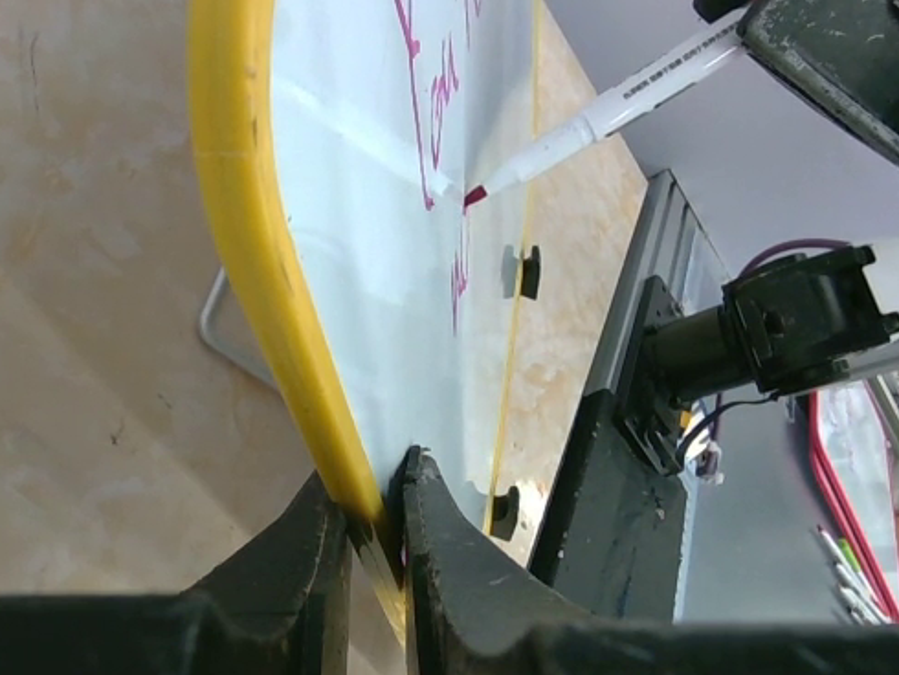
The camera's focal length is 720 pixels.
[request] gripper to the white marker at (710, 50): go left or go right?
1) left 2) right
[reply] 2)
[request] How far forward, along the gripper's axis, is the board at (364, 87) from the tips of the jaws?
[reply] 0.4 in
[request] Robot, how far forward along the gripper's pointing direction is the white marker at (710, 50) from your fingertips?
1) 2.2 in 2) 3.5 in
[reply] 2)
